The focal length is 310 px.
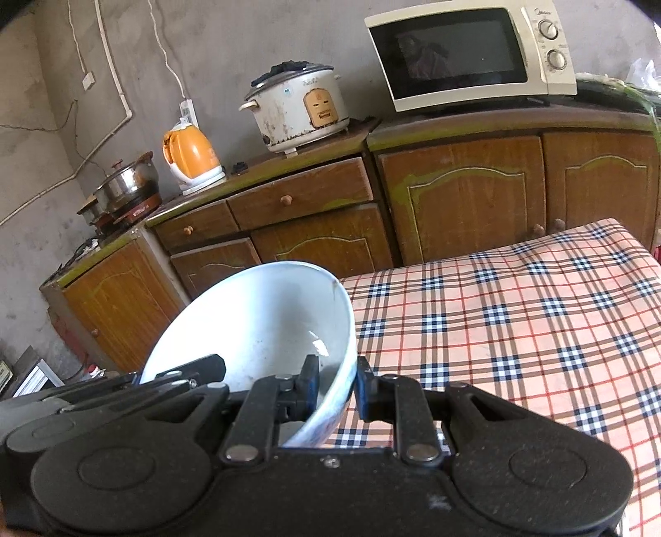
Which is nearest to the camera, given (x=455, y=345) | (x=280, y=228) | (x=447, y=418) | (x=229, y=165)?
(x=447, y=418)

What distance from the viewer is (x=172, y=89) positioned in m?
1.061

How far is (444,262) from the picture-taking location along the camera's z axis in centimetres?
59.9

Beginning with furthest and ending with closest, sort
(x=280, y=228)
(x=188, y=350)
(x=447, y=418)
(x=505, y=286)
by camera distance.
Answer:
(x=280, y=228)
(x=505, y=286)
(x=188, y=350)
(x=447, y=418)

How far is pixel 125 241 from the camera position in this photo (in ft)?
2.923

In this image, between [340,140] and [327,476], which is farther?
[340,140]

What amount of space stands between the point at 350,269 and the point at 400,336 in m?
0.387

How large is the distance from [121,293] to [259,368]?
105.1 centimetres

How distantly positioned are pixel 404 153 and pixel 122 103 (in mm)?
1536

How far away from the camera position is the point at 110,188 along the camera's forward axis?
942mm

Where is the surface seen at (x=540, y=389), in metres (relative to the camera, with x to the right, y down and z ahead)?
(0.264, 0.126, 0.310)

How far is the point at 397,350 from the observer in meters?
0.452

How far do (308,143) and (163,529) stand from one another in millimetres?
914

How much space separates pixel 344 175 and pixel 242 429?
653 millimetres

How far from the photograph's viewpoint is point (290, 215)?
2.443 feet

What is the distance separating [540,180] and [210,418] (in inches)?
28.67

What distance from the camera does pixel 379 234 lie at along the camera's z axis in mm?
749

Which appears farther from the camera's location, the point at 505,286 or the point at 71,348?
the point at 71,348

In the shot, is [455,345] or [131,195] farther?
[131,195]

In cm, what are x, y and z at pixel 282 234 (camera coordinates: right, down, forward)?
(-13.1, -15.0, 81.2)

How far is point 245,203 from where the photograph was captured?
0.759m

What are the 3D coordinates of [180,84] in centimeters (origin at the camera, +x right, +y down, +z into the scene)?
(-68.5, -92.8, 104.4)

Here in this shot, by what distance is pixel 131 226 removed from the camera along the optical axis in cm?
99.7
